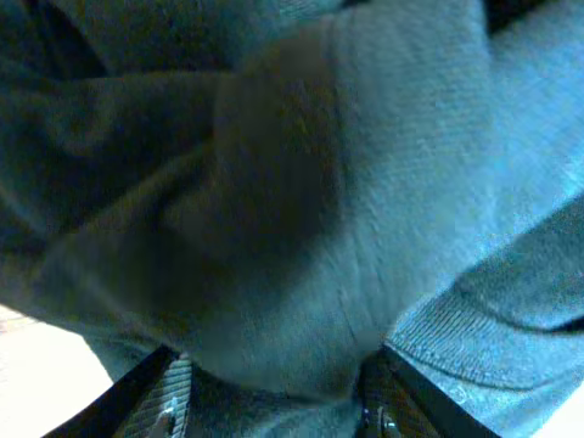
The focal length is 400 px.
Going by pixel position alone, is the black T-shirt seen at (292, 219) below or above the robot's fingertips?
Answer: above
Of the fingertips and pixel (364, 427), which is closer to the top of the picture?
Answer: the fingertips
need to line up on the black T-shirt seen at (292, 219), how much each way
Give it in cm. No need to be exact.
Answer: right 0, then up 4
